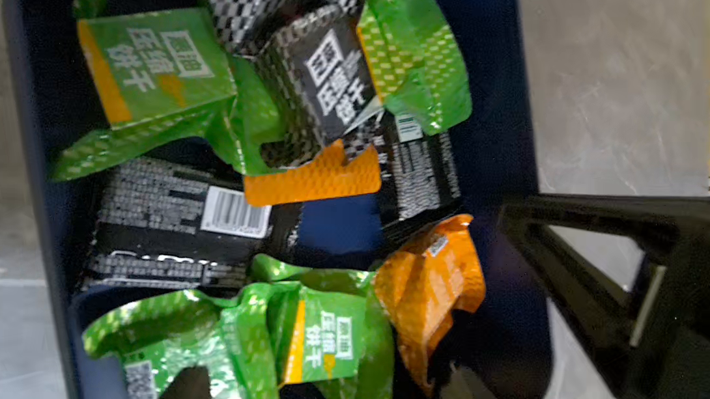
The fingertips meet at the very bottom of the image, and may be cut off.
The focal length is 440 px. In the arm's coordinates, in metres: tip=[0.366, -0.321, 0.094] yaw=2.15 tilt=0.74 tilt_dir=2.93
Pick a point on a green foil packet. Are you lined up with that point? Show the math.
Green foil packet: pixel (408, 41)
Spot straight below the gripper: (212, 305)
Offset right in the picture ≈ 0.075 m
Offset up in the picture ≈ 0.092 m
Picture right, in the arm's axes = (cos(yaw), sin(yaw)) = (cos(2.15), sin(2.15)) = (-0.547, 0.837)
Picture up, in the arm's axes = (-sin(yaw), cos(yaw)) = (-0.837, -0.547)
Move = offset right · picture right + offset up · picture up = 0.075 · (-0.547, 0.837) + 0.092 · (-0.837, -0.547) = (-0.118, 0.012) m
Target = tip + move = (0.366, -0.321) + (-0.118, 0.012) = (0.248, -0.309) m
Distance to move = √((-0.118)² + 0.012²) = 0.119 m
Lined up (within 0.02 m)? 0.119 ≥ 0.02, so no
